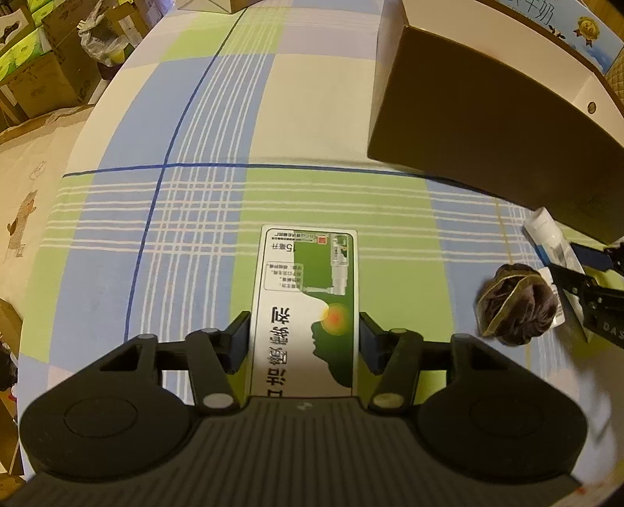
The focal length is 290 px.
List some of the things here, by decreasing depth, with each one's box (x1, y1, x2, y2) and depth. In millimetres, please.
1. white tube: [524, 207, 594, 342]; 190 mm
2. brown scrunchie: [477, 264, 557, 346]; 139 mm

